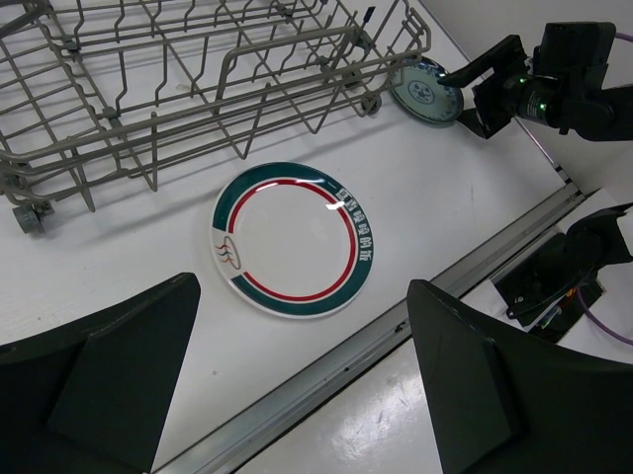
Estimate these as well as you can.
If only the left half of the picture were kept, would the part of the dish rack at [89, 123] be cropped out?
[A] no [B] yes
[A] no
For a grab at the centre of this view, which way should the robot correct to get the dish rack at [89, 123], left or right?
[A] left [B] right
[A] left
